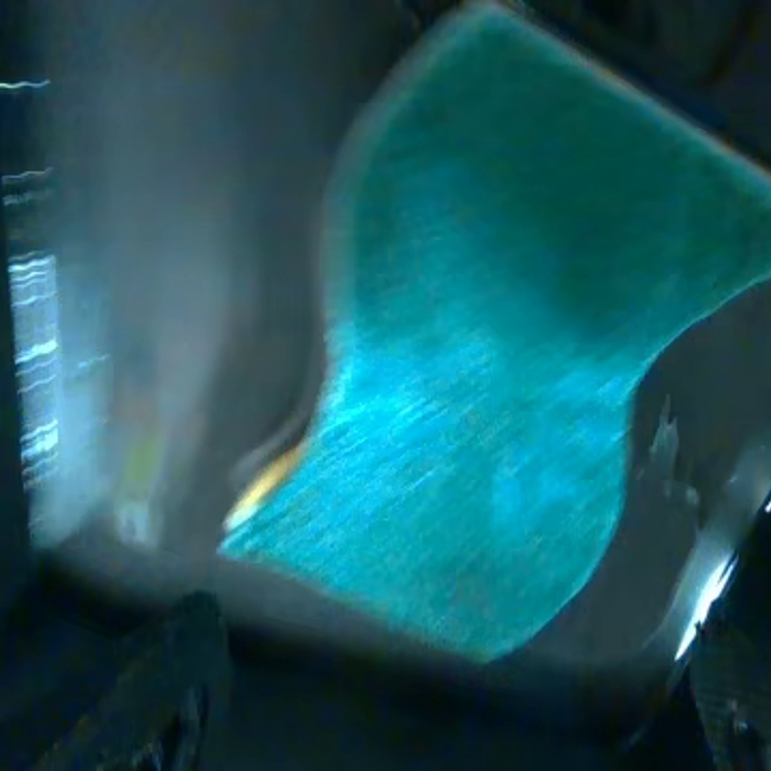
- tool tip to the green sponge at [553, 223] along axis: 4.4 cm
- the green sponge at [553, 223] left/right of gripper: right
